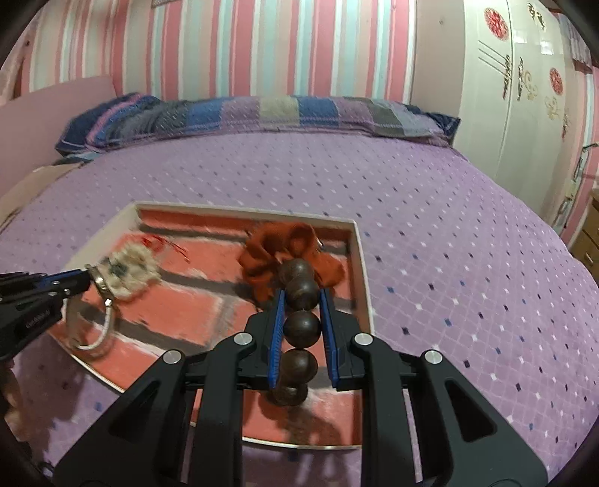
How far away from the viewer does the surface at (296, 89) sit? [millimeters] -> 1302 millimeters
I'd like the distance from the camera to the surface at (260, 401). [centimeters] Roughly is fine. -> 13 centimeters
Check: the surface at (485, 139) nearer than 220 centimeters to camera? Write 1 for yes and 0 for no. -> 1
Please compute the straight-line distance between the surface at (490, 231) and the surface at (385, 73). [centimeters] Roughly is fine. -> 145 centimeters
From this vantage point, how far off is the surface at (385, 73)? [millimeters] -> 1213 millimeters
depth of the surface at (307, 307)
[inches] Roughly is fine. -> 5 inches
